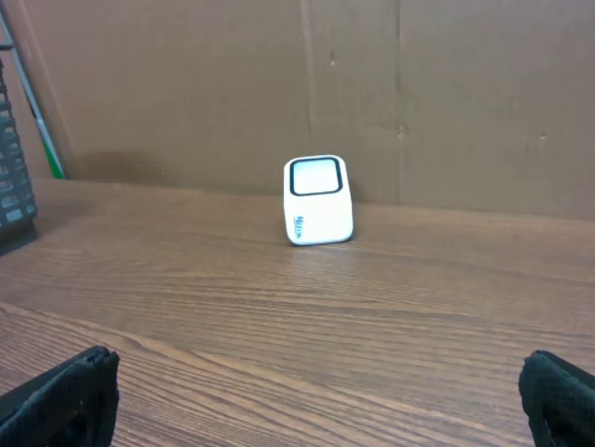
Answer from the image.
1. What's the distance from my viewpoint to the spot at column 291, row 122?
Roughly 666 millimetres.
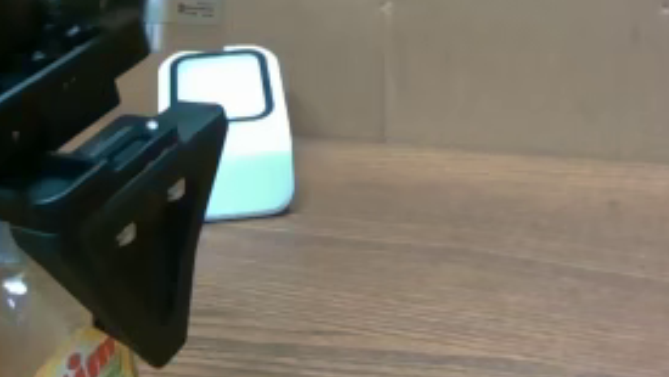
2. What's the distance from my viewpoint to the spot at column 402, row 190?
Roughly 574 millimetres.
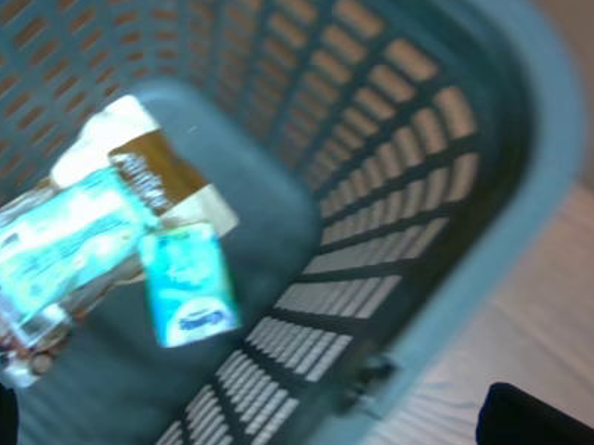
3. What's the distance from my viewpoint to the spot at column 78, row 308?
Roughly 357 millimetres.
